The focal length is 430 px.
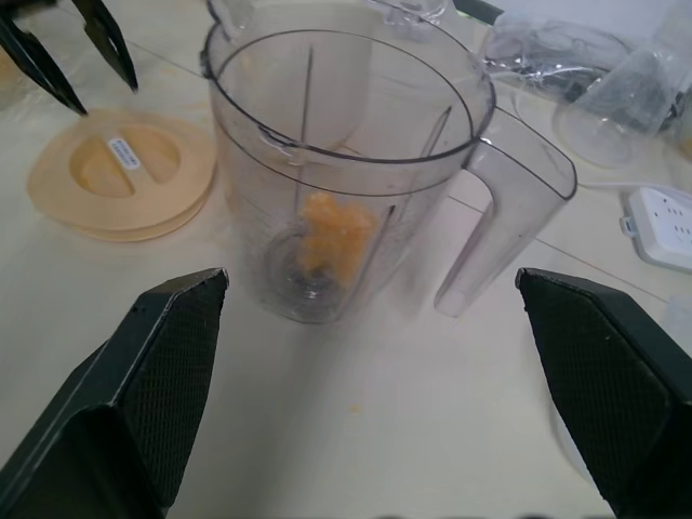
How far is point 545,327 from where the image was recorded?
8.9 centimetres

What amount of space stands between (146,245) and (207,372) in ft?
0.784

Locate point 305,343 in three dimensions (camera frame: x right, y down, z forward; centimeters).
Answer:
(-2.3, 5.3, 27.6)

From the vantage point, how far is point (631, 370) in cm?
6.3

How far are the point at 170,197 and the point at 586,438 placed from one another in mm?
295

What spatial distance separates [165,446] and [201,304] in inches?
1.04

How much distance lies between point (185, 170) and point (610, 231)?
1.304ft

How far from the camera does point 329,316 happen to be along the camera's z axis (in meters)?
0.287

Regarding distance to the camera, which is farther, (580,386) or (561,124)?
(561,124)

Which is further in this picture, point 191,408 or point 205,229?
point 205,229

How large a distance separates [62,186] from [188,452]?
0.276m

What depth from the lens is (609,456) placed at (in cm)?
6.8

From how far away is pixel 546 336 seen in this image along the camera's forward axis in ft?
0.291

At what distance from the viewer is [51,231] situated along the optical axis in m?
0.288

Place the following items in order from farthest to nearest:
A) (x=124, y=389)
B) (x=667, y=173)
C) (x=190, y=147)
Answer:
1. (x=667, y=173)
2. (x=190, y=147)
3. (x=124, y=389)

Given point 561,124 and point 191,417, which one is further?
point 561,124

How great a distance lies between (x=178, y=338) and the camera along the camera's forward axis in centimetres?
7.1

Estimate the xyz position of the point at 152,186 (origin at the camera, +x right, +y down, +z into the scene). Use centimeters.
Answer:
(-13.3, -5.3, 30.0)

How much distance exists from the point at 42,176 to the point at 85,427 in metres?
0.296

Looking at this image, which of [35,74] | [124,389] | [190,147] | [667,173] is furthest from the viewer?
[667,173]

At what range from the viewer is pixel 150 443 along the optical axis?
0.061m

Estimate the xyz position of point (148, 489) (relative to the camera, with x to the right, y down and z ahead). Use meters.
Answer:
(-0.028, 0.033, 0.062)

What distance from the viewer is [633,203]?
43.4 centimetres
